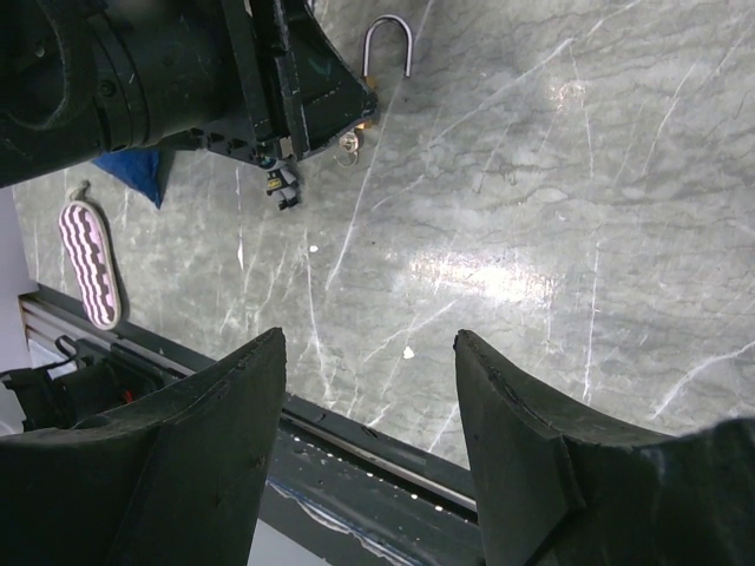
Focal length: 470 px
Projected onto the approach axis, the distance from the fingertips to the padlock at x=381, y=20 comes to 8.7in.
